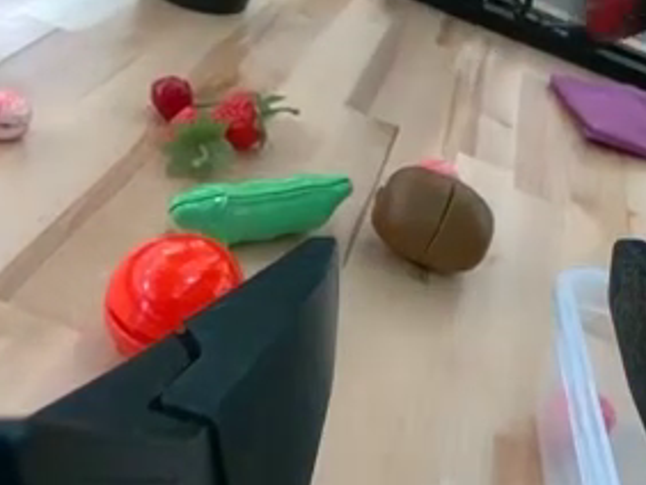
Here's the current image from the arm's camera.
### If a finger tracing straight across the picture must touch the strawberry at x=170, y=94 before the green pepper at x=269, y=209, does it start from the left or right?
left

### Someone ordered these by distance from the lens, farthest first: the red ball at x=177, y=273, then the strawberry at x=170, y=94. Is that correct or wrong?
wrong

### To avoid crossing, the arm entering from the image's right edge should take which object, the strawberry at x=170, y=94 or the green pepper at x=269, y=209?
the green pepper

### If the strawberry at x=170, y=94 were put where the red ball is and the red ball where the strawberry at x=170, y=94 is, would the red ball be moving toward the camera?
no

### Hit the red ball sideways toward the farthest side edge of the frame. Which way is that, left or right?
right

